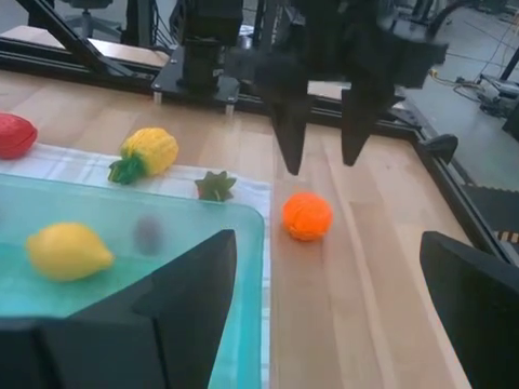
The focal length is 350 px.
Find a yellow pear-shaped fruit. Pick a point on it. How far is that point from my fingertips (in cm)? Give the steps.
Where the fingertips would meet: pixel (322, 252), depth ~ 10.9 cm
Yellow pear-shaped fruit: pixel (69, 254), depth ~ 24.9 cm
Ahead = object depth - fingertip depth = 24.9 - 10.9 = 14.0 cm
Right of the fingertips ~ -16.8 cm
Down from the fingertips ~ 2.6 cm
Straight-line distance = sqrt(ahead**2 + right**2 + down**2) = sqrt(14.0**2 + (-16.8)**2 + 2.6**2) = 22.0 cm
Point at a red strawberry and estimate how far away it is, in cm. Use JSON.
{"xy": [4, 133], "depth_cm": 33.3}
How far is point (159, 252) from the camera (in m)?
0.300
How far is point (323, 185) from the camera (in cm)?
44.9
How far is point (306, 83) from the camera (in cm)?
25.3
